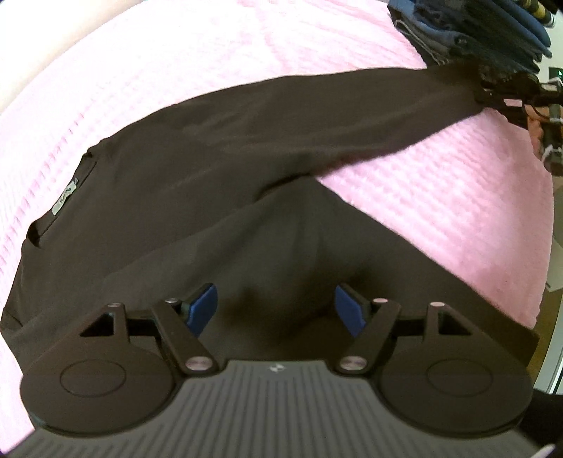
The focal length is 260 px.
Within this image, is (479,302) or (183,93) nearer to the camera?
(479,302)

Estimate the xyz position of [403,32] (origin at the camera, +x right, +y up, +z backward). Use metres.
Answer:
(0.277, 0.433, -0.415)

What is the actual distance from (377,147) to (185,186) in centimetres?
22.6

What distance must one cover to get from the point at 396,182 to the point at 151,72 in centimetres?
46.1

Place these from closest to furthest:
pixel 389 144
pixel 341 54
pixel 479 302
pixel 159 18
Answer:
pixel 479 302
pixel 389 144
pixel 341 54
pixel 159 18

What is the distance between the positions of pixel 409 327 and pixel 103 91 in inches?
23.28

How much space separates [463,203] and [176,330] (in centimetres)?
32.3

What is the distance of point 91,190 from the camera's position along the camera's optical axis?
288mm

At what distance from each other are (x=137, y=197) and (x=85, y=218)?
0.09m

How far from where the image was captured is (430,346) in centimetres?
6.2

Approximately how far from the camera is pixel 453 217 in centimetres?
25.4

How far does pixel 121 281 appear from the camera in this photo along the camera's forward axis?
23.9cm

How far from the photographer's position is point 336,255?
0.24 meters

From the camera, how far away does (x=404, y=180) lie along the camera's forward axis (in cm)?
27.4

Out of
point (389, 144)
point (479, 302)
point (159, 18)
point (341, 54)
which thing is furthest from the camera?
point (159, 18)

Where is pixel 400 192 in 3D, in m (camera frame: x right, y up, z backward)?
(0.135, 0.039, -0.268)

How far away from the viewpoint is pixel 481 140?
0.29 metres

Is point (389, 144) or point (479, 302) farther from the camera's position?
point (389, 144)

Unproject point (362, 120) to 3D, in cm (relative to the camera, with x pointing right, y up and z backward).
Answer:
(10.7, 13.6, -30.5)

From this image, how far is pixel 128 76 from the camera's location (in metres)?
0.40

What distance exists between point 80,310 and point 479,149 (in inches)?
22.32

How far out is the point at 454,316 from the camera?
7.7 centimetres

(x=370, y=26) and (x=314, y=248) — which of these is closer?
(x=314, y=248)
